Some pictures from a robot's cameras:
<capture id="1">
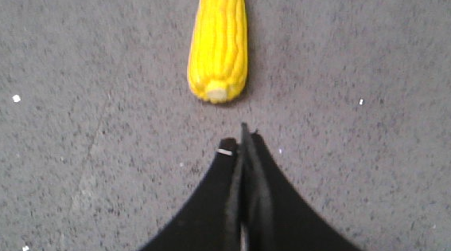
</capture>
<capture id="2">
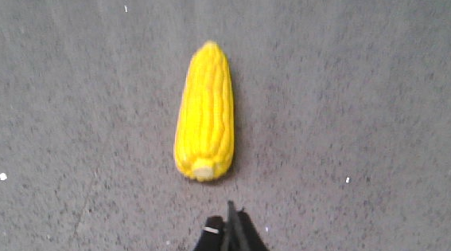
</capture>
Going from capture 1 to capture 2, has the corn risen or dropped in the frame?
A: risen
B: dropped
B
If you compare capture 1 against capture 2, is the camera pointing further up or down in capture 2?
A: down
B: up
B
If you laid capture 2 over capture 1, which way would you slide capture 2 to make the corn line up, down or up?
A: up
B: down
A
